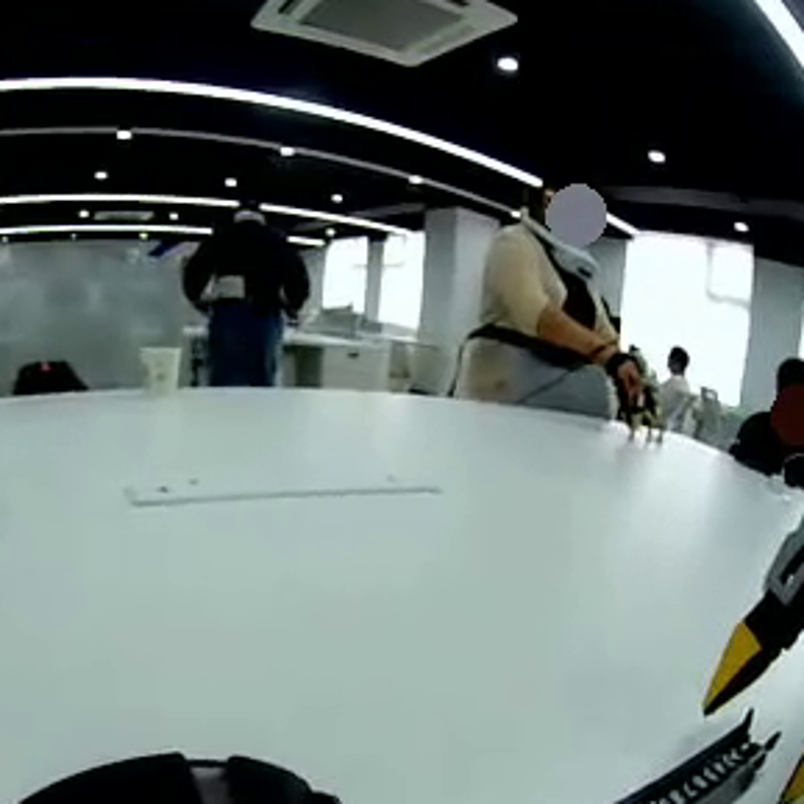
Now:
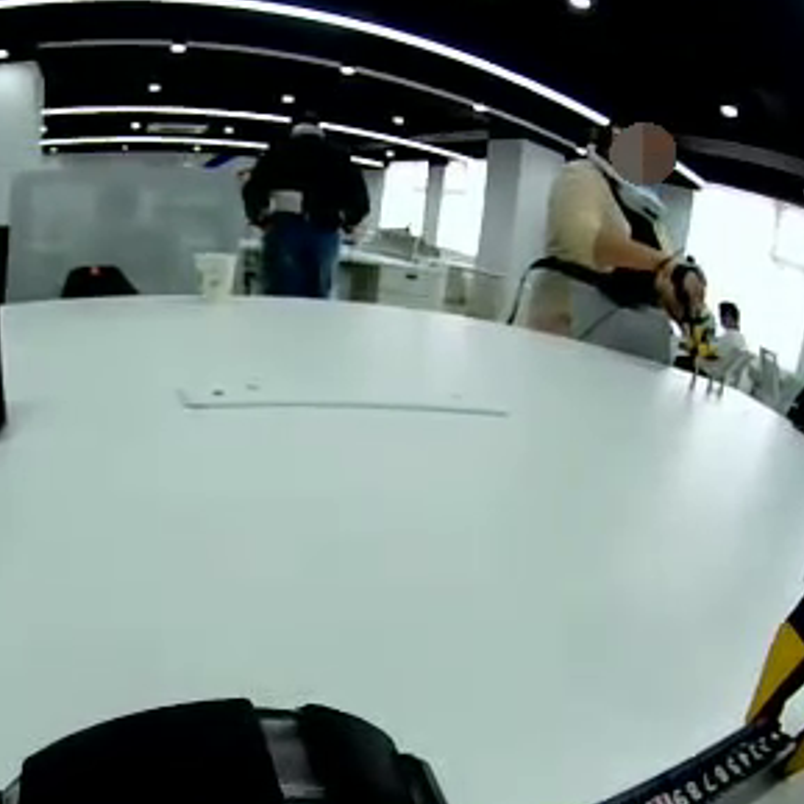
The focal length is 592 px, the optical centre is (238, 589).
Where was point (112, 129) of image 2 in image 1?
[61, 217]
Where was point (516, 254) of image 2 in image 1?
[454, 324]
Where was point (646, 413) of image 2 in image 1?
[590, 470]
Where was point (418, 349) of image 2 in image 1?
[363, 431]
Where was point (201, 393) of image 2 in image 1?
[148, 490]
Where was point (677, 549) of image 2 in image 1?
[618, 600]
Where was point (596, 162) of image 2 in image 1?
[530, 226]
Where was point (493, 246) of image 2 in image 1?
[433, 317]
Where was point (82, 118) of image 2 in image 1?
[32, 206]
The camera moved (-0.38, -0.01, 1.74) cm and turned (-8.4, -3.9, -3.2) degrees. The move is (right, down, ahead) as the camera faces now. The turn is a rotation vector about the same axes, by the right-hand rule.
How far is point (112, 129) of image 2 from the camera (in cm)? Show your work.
In image 1: (61, 217)
Lens distortion: too large to triangulate
Depth by eye ≈ 475.8 cm
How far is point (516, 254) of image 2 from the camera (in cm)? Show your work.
In image 1: (454, 324)
Lens distortion: too large to triangulate
Depth by eye ≈ 481.3 cm
